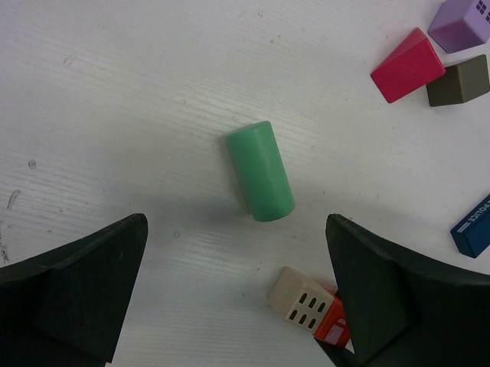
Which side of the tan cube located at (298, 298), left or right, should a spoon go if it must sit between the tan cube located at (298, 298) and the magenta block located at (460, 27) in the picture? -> right
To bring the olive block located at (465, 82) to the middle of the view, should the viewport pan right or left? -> right
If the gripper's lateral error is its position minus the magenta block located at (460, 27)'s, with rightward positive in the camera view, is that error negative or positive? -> negative
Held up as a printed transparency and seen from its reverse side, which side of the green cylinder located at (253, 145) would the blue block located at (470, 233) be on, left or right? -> left
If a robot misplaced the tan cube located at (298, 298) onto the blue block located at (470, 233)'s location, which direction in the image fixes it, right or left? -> left
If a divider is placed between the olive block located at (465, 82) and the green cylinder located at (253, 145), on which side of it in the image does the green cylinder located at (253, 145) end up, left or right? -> left
